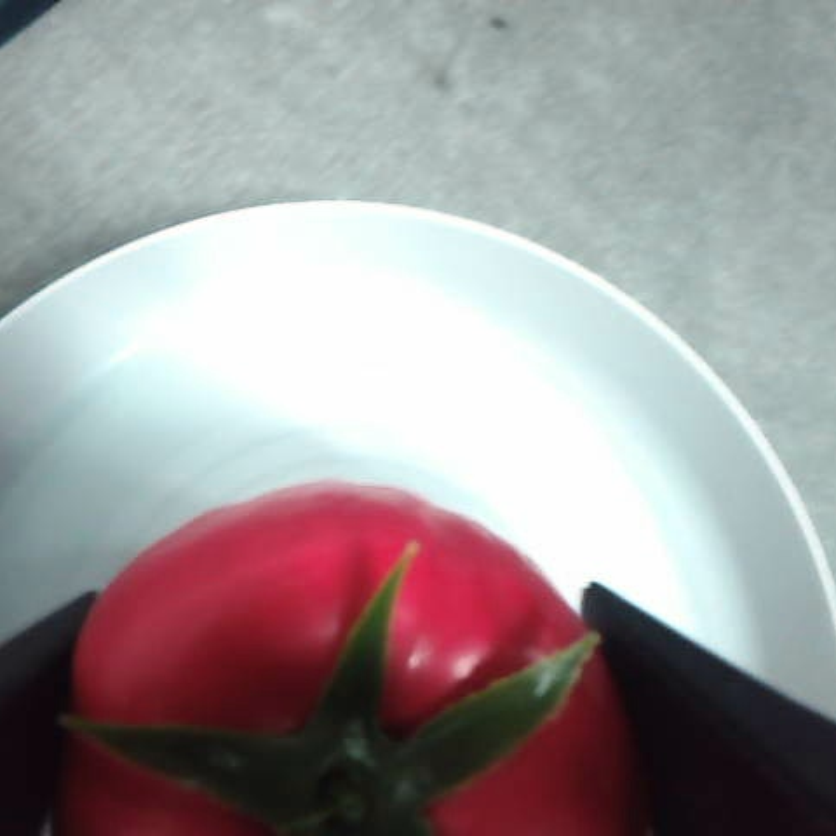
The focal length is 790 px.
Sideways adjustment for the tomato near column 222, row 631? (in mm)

Left: 16mm.

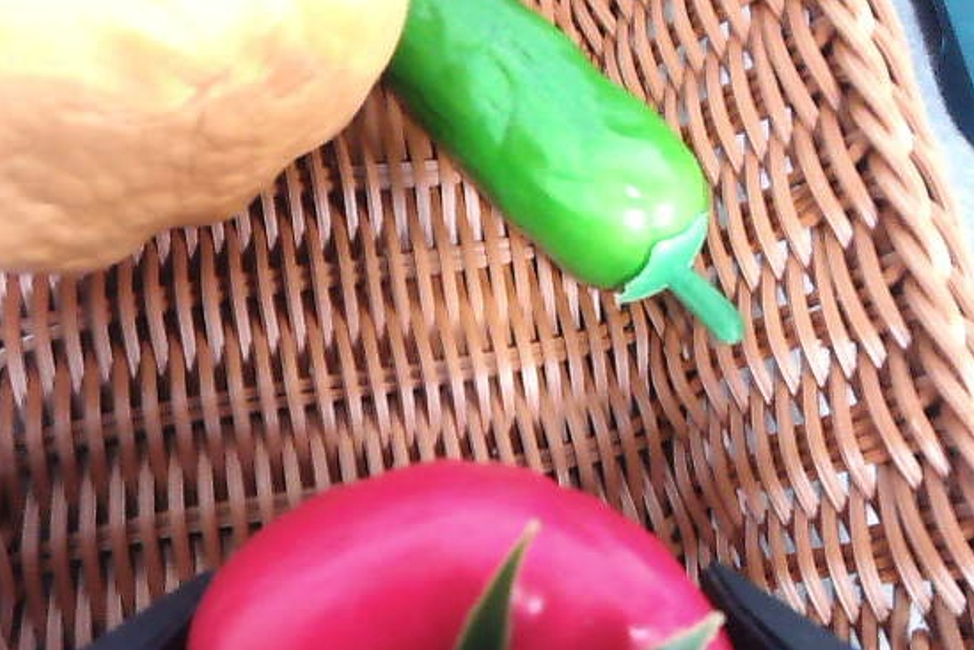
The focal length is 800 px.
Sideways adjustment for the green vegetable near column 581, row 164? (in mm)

Right: 20mm.

